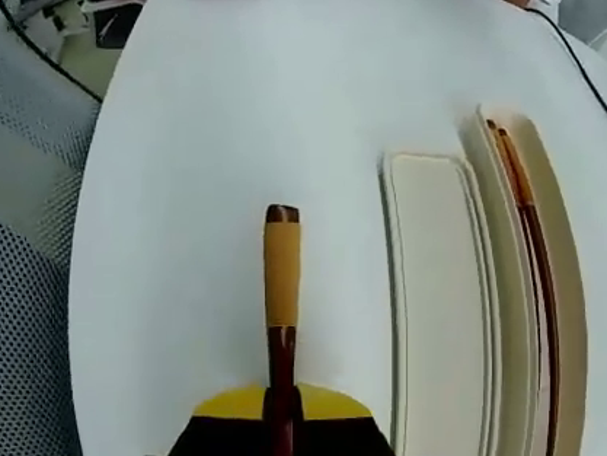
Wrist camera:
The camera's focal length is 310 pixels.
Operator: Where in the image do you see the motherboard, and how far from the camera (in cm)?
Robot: This photo doesn't show any motherboard.
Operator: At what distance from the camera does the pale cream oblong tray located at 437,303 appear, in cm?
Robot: 13.5 cm or so.
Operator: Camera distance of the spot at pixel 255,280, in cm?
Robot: I'd estimate 13.5 cm.
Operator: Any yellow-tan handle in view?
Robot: Yep.
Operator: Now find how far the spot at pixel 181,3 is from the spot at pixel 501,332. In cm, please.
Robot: Roughly 37.0 cm in a straight line.
